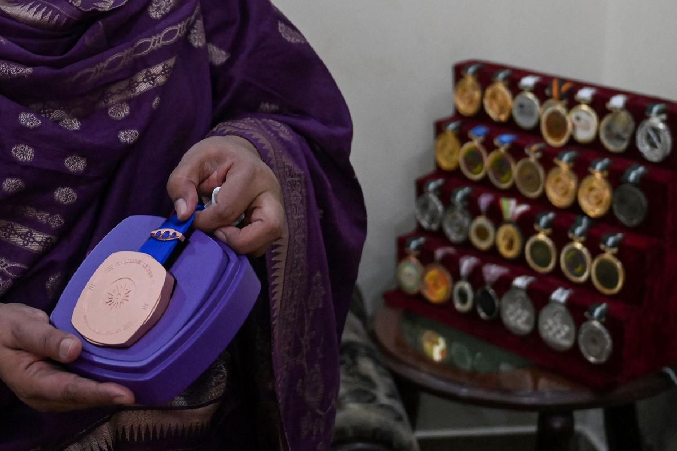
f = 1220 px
Input: Would the round medal at [467, 92] make it through a 0.094 metres-wide passage? Return a boolean.
Output: True
Input: Please determine how far apart the silver medal at [557, 322] and the bronze colored medal at [122, 299] are. Answer in m. Tell me briefly.
Output: Just about 0.7 metres.
Input: With the gripper opened to 0.09 metres, will the purple plastic case at [183, 319] fit between the fingers? Return a boolean.
Output: False
Input: What's the range from the camera to the gold medal at [556, 115] (m)? Answer in a sentence.
Output: That's 1.6 metres.
Input: Please work out how wide the bronze colored medal at [122, 299] is. Answer in m. Tell me briefly.
Output: About 0.1 metres across.
Input: How long is the gold medal at [556, 115] at its longest point (m)? Answer in a sentence.
Output: It measures roughly 0.1 metres.
Input: For a 0.02 metres opening, is the silver medal at [557, 322] narrow enough? Return a boolean.
Output: False
